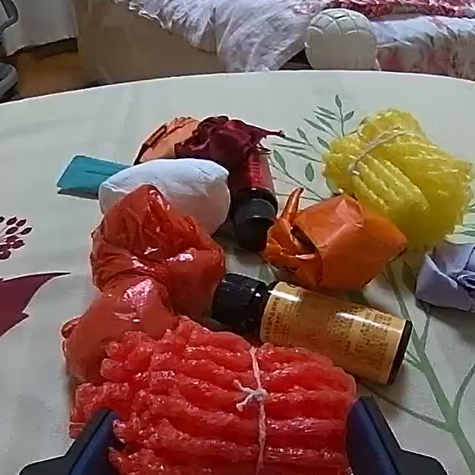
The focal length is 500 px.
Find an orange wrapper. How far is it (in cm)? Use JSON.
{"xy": [333, 244], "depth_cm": 16.5}
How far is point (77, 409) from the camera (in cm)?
12.7
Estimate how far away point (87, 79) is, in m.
2.21
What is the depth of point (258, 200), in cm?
22.6
